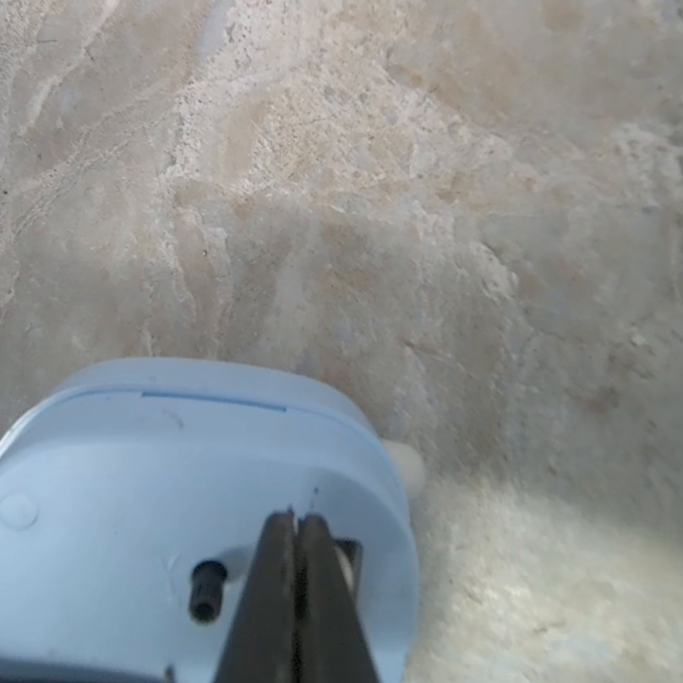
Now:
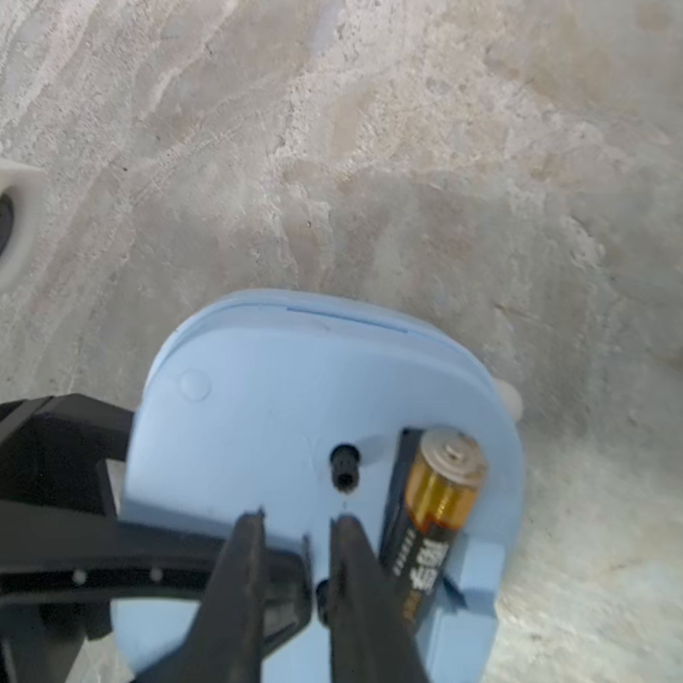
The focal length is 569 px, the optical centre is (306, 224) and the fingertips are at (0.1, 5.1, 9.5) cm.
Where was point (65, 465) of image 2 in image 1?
out of view
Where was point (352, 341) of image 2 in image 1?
[210, 438]
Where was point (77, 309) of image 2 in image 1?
out of view
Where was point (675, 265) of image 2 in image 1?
[593, 295]
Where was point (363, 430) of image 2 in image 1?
[226, 541]
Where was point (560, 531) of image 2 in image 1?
[480, 592]
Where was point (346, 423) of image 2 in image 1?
[207, 534]
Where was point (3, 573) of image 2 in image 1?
out of view
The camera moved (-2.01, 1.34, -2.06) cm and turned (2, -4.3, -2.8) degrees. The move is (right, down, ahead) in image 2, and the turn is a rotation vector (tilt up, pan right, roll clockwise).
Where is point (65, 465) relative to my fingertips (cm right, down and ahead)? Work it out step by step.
Same point in image 1: out of view, so can't triangulate
Depth: about 16.1 cm
Right of the camera: about -6.8 cm
Down from the camera: about 6.4 cm
From the fingertips = (right, down, depth) - fingertips = (-6.8, 6.4, 16.1) - (0.1, 5.1, 9.5) = (-6.9, 1.3, 6.6) cm
Would closing now pinch that exact spot? no
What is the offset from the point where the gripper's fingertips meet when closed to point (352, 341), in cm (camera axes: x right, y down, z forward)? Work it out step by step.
Same point in image 1: (210, 438)
Lens distortion: small
Corrected for the turn = (210, 438) rotated by (-2, 4.3, 2.8) degrees = (242, 455)
Disparity in y = 455 - 341 = 114 px
Pixels from centre = 455 - 224 = 231 px
Depth = (focal length * move down - pixels from centre * move ahead) / disparity = (569 * 1.34 - 231 * (-2.06)) / 114 = (762.46 - (-475.86)) / 114 = 1238.32 / 114 = 10.9 cm
Right of the camera = (x - centre x) * depth / focal length = (352 - 306) * 10.9 / 569 = 0.9 cm
Down from the camera = (y - centre y) * depth / focal length = (341 - 224) * 10.9 / 569 = 2.2 cm
From the fingertips = (right, down, depth) - fingertips = (0.9, 2.2, 10.9) - (0.1, 5.1, 9.5) = (0.8, -2.9, 1.4) cm
Would closing now pinch that exact spot? no
